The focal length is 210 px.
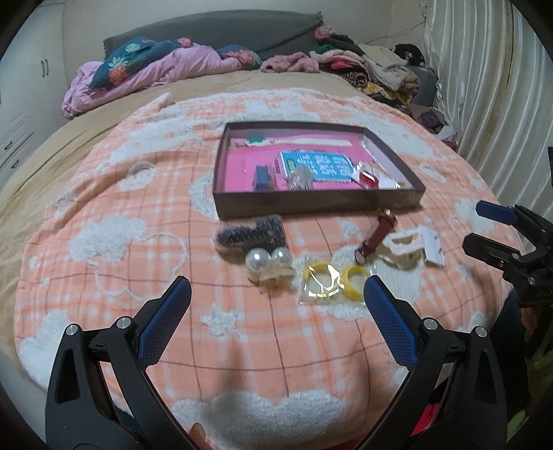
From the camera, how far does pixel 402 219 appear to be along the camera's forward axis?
0.897 ft

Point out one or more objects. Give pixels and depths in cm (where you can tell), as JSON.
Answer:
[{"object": "curtain", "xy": [484, 104]}, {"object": "shallow brown box", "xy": [311, 201], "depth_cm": 24.9}, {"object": "white earring card", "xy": [434, 248], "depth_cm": 22.9}, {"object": "orange checked blanket", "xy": [173, 225], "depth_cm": 23.8}, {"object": "red-strap watch", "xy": [375, 239], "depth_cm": 21.7}, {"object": "clear bag", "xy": [332, 282]}]

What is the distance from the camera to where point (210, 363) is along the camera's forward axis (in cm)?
14.7

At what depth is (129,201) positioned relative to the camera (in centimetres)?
26.8

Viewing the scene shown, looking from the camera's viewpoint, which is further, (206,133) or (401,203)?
(206,133)

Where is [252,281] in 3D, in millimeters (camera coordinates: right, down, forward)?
(-23, 60, 202)

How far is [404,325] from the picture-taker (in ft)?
0.22

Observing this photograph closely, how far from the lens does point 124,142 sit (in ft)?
1.35

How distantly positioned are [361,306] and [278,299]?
84mm

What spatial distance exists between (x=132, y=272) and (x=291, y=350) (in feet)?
0.60

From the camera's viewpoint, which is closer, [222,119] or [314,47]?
[222,119]

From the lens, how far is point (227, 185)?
11.68 inches

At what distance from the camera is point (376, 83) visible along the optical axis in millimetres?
1353

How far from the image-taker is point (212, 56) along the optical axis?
3.560 ft

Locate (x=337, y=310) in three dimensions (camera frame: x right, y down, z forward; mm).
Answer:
(59, 86, 186)

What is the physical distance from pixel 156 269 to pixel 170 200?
0.11 metres

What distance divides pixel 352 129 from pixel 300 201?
11.15 inches

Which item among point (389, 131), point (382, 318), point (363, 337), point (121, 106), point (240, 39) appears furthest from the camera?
point (240, 39)
